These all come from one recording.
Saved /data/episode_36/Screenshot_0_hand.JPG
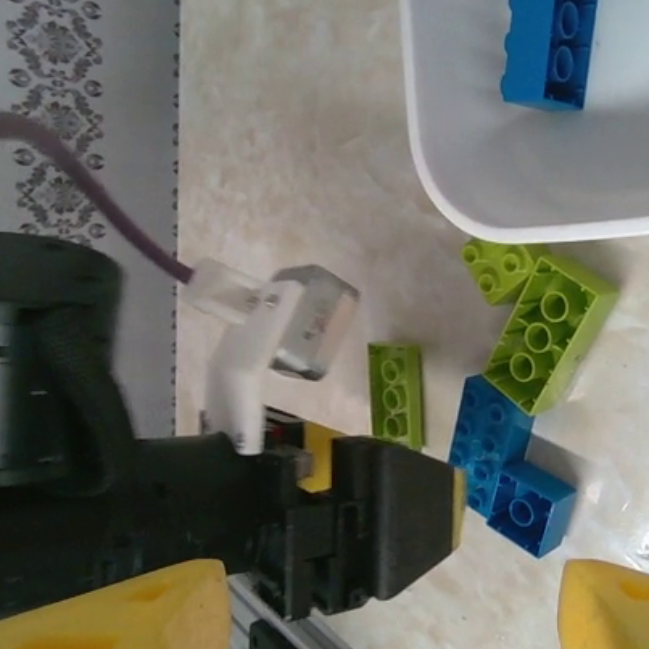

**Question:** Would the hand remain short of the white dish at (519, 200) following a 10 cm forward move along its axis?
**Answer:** yes

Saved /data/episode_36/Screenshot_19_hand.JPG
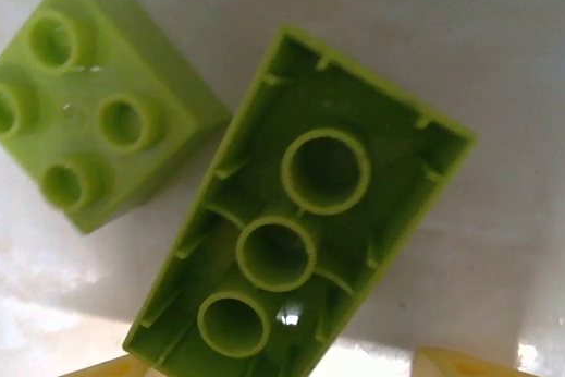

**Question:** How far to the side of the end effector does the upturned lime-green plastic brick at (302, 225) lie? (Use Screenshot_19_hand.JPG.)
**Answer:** 0.1 cm to the right to line up with the upturned lime-green plastic brick at (302, 225).

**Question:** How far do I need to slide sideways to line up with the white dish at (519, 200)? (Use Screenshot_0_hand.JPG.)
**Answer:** It comes to 5.5 cm to the right.

